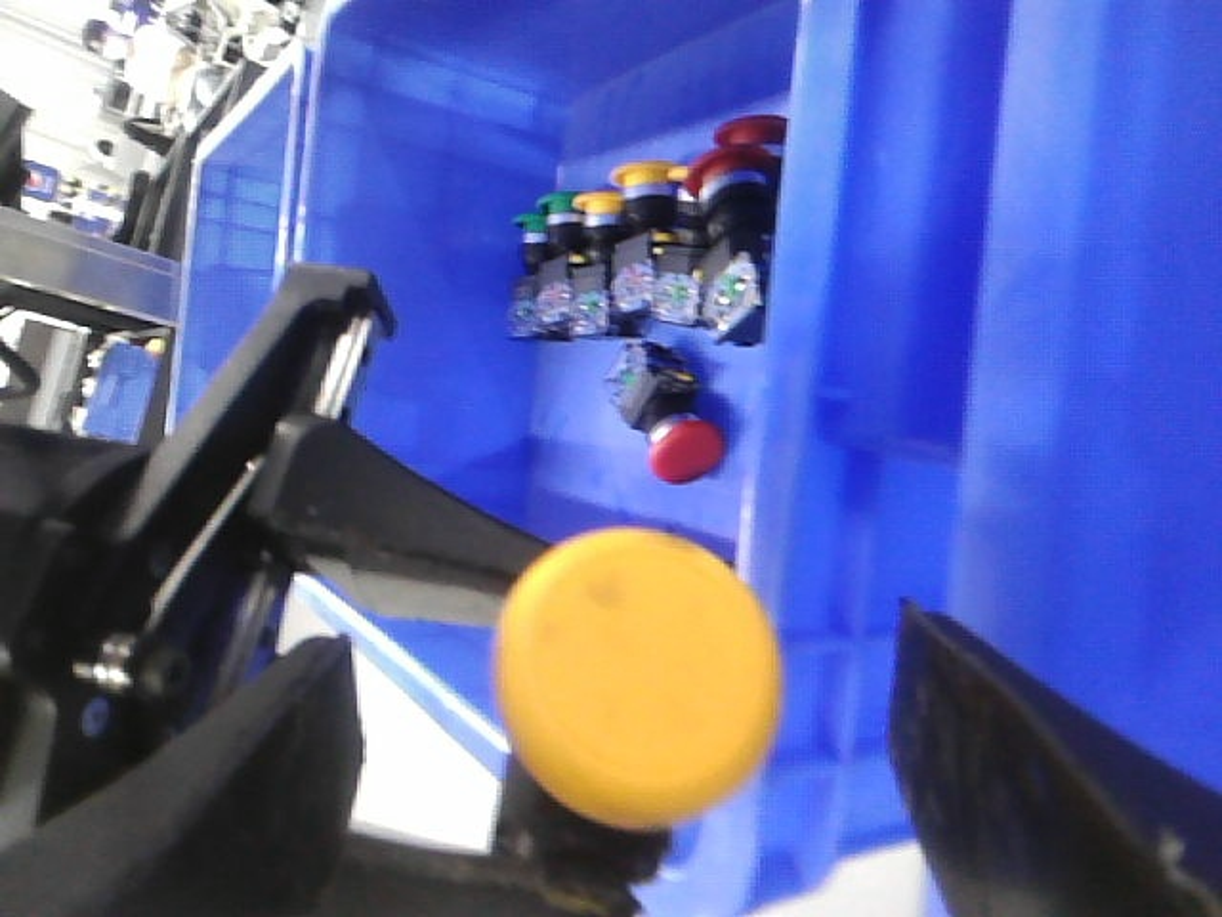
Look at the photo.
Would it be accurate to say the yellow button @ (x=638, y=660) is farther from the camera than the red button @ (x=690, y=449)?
No.
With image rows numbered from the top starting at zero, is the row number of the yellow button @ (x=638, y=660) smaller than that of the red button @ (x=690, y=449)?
No.
